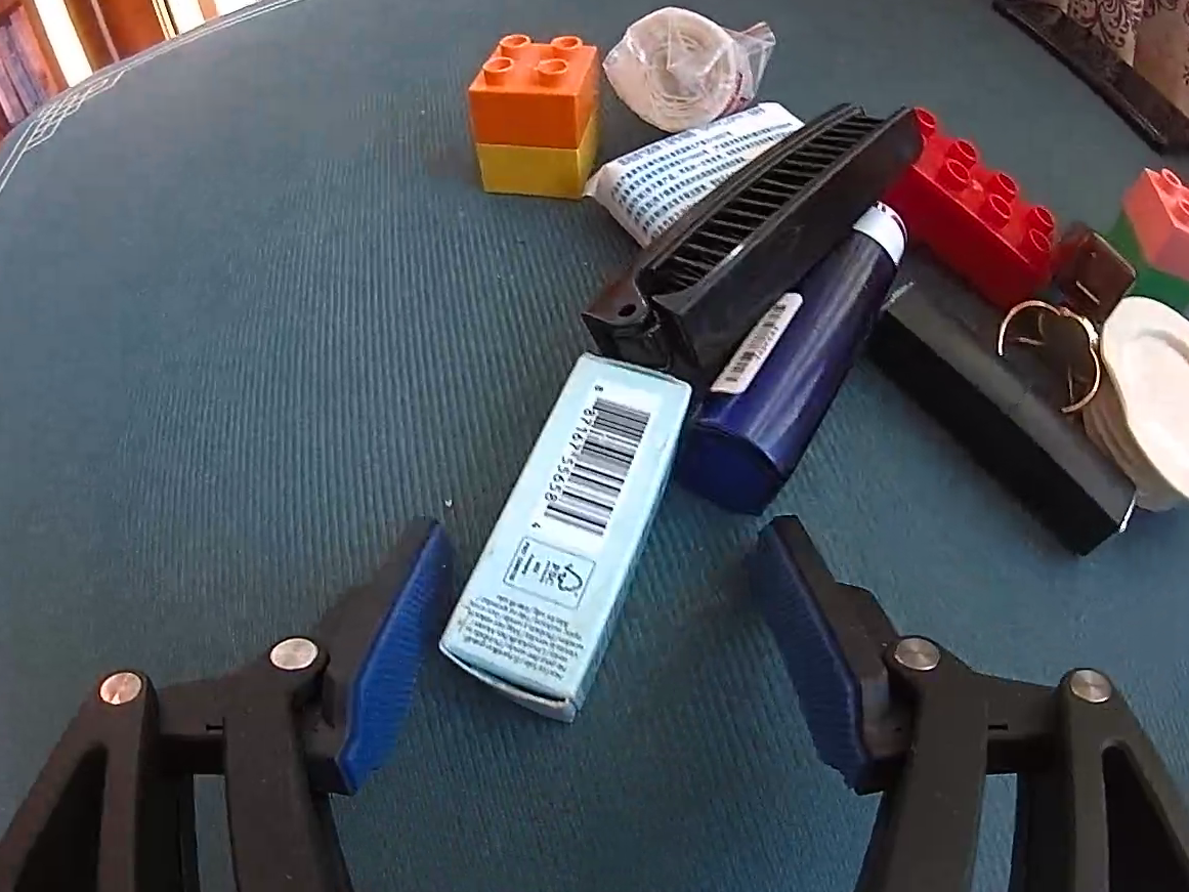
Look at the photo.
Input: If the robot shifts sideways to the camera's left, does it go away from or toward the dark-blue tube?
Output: Away from.
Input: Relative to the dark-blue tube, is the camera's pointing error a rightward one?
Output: No.
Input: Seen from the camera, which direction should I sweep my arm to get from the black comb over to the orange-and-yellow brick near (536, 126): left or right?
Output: Left.
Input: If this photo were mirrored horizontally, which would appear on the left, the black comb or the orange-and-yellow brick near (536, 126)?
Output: The black comb.
